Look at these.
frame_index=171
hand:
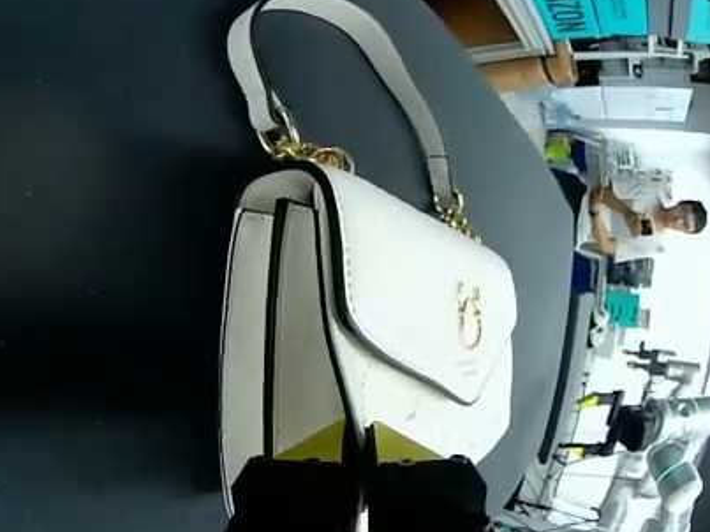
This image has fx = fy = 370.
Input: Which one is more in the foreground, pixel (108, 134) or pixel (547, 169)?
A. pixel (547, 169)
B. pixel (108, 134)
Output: B
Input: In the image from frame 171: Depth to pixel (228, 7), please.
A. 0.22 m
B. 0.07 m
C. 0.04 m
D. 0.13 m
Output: D
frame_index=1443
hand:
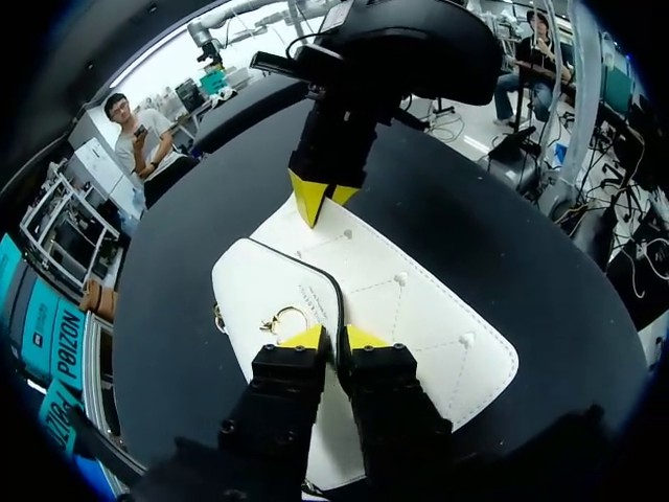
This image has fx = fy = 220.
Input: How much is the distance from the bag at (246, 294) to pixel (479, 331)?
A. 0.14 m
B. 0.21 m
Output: A
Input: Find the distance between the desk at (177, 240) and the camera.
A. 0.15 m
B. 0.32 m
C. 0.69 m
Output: B
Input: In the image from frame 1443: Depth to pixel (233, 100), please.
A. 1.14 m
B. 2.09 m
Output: A
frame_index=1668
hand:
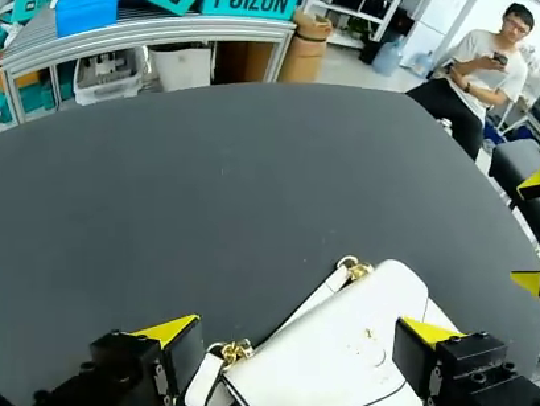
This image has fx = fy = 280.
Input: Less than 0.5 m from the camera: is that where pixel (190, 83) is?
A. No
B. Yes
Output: A
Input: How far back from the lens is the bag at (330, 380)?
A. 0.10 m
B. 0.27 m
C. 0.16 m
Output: C
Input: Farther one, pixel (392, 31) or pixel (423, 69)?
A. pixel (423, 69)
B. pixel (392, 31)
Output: A
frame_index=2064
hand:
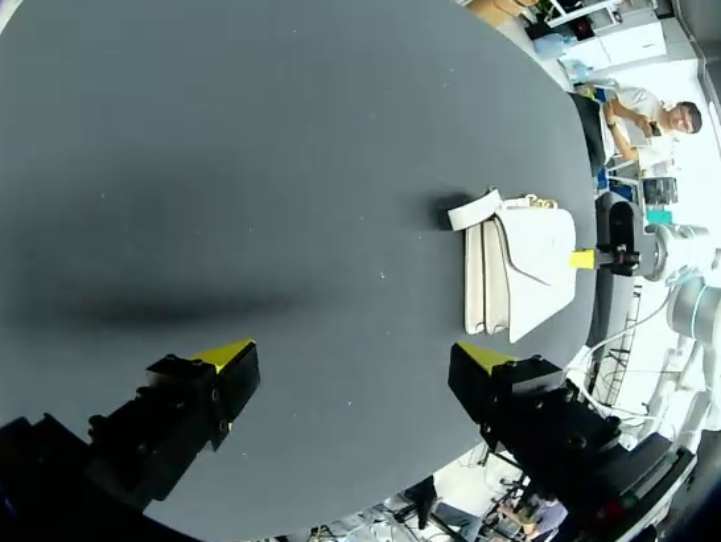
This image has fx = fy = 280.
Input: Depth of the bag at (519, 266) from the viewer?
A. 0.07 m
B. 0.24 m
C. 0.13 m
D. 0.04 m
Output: B
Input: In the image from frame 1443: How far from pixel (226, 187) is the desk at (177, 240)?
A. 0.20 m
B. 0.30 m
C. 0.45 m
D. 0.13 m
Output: D
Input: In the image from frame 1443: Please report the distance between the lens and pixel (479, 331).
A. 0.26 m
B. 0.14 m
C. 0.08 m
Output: C
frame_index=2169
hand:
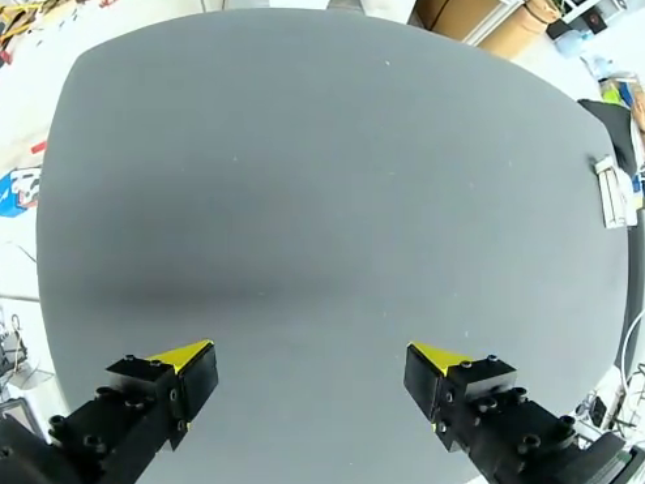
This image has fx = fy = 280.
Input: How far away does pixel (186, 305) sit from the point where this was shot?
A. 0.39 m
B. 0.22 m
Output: B
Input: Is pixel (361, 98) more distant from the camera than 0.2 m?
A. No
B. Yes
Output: B
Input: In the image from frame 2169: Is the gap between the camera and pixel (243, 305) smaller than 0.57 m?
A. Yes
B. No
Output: A
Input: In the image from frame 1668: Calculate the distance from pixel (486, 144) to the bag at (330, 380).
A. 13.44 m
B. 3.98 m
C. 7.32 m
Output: B
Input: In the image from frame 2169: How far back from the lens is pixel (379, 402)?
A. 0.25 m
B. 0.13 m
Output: A
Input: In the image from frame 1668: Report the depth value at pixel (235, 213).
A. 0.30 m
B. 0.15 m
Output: A
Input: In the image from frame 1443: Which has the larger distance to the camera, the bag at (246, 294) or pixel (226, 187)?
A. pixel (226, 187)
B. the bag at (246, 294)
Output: A
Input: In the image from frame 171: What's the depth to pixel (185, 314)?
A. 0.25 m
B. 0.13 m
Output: B
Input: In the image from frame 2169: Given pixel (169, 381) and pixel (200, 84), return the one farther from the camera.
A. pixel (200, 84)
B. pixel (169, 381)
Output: A
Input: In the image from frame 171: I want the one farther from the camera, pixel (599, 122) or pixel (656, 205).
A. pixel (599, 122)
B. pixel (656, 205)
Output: A
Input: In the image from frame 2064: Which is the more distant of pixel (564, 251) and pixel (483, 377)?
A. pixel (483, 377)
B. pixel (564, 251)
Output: B
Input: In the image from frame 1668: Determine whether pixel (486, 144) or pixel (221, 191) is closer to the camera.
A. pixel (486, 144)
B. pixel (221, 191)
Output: B
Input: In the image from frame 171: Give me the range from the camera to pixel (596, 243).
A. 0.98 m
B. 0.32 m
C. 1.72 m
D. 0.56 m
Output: C
